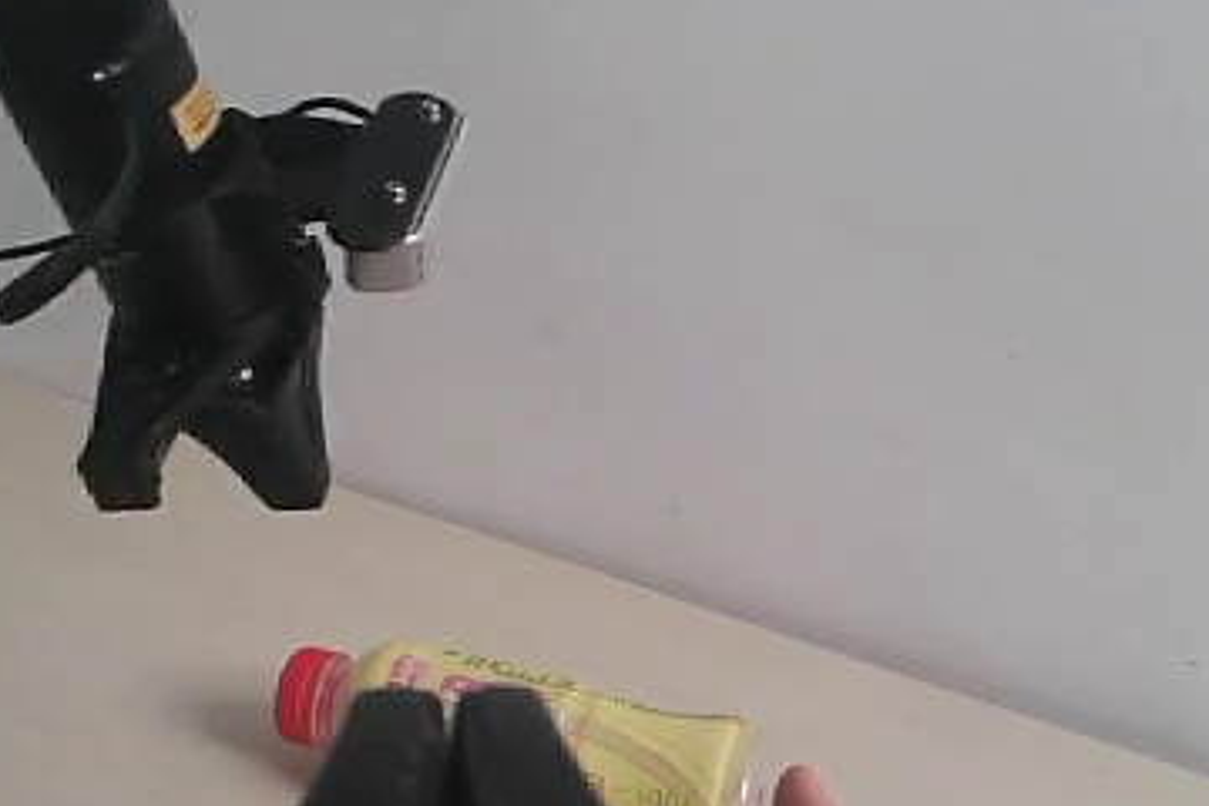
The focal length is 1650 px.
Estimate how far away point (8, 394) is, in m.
1.12
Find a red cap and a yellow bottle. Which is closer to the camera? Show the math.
Red cap: pixel (314, 666), depth: about 70.4 cm
Yellow bottle: pixel (669, 774), depth: about 61.9 cm
Compare the depths: 61.9 < 70.4
Closer to the camera: yellow bottle
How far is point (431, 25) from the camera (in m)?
0.87
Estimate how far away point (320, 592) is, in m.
0.87
